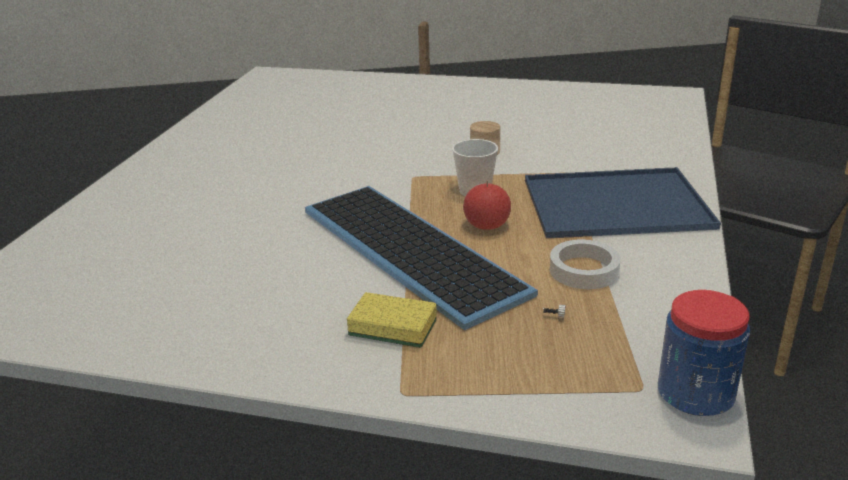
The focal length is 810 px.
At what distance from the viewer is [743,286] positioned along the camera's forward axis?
8.607 ft

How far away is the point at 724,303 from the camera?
893 mm

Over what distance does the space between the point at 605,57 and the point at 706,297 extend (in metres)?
4.144

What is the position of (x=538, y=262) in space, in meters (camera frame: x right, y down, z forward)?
(0.171, 0.034, 1.210)

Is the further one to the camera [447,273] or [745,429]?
[447,273]

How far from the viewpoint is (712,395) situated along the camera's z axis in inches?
34.99

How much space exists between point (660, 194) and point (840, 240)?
1.821 meters

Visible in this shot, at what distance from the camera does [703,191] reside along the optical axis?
4.595 feet

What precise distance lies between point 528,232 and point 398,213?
21.4cm

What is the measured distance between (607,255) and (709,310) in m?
0.314

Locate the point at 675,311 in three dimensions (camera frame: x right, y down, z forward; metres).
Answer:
(0.275, 0.078, 0.883)

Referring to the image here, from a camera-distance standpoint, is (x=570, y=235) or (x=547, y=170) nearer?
(x=570, y=235)

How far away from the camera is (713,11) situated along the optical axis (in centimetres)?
488.4

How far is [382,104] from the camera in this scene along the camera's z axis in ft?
6.018

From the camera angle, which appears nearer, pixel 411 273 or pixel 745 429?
pixel 745 429

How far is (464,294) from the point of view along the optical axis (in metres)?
1.110

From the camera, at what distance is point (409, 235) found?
126.0cm
